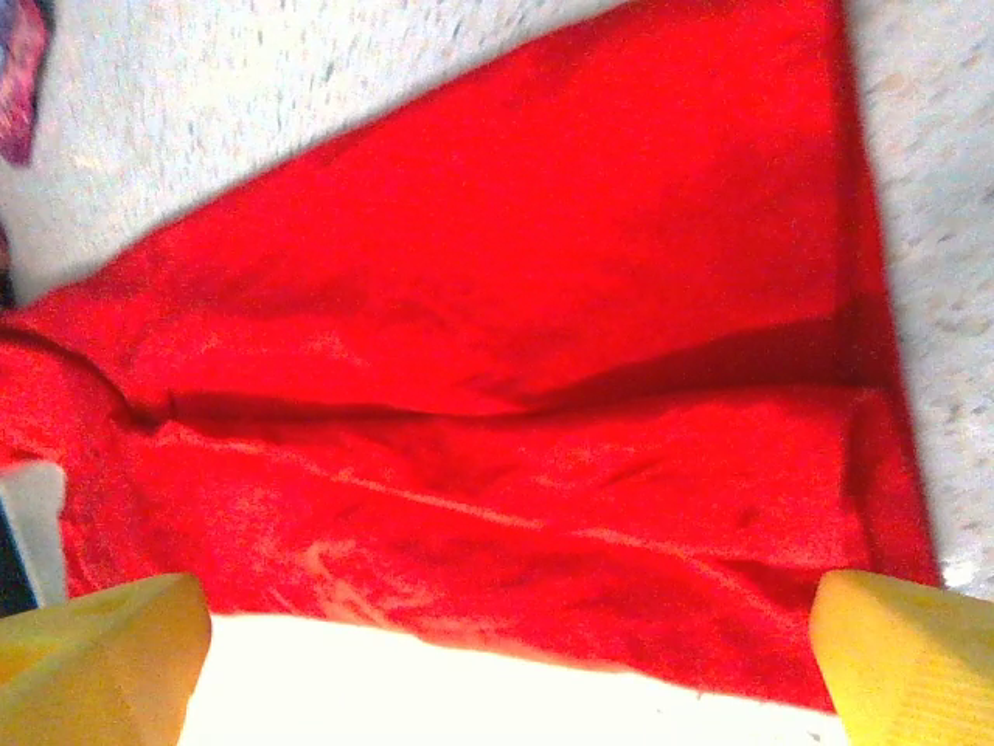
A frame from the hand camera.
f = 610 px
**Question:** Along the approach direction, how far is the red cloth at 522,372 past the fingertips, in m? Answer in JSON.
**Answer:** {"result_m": 0.113}

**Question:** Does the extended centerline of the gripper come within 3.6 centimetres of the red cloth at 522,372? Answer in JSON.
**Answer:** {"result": true}

